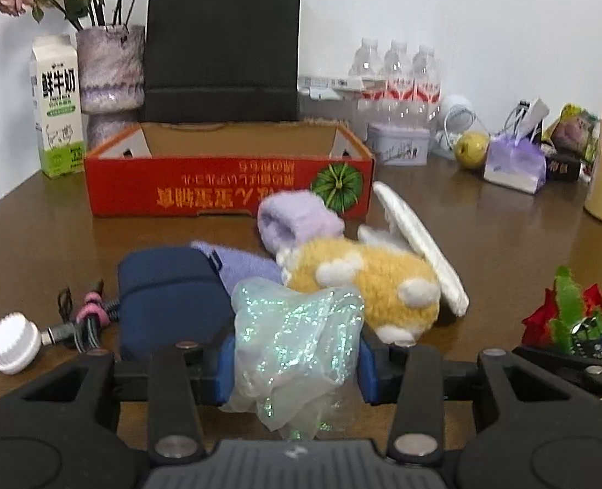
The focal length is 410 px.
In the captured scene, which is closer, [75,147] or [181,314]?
[181,314]

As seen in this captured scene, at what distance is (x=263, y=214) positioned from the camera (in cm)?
38.6

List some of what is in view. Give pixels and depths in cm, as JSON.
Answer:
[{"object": "red box", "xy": [228, 185], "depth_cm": 42.7}, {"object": "iridescent pouch", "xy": [297, 343], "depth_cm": 12.7}]

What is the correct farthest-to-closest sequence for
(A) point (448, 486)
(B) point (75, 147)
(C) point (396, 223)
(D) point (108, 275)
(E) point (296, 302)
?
(B) point (75, 147) > (D) point (108, 275) > (C) point (396, 223) > (E) point (296, 302) > (A) point (448, 486)

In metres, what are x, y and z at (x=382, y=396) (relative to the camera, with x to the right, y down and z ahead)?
(0.022, 0.041, 0.103)

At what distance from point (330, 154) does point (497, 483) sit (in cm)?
62.2

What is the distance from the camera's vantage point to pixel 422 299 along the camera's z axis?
23.4 cm

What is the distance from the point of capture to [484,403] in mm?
84

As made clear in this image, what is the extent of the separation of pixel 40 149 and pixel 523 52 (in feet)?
3.321

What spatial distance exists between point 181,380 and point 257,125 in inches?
22.64

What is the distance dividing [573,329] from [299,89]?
1.950ft

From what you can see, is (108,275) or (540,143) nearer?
(108,275)

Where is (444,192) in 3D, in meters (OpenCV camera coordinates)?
(0.212, -0.076, 0.572)

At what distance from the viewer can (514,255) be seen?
15.45 inches

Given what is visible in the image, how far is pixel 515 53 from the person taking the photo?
2.516 ft

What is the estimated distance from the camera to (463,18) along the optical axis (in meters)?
0.721

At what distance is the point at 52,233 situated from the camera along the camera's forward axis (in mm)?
391

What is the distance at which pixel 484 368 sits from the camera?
92 millimetres
